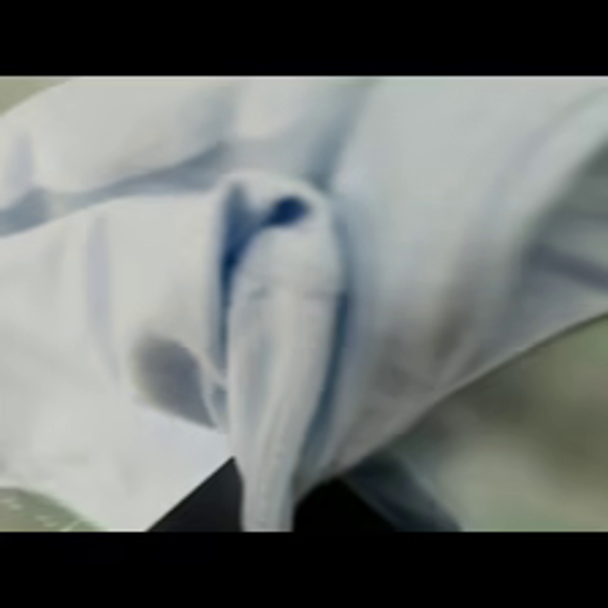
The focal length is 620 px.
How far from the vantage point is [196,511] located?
0.456ft

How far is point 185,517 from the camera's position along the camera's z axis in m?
0.138
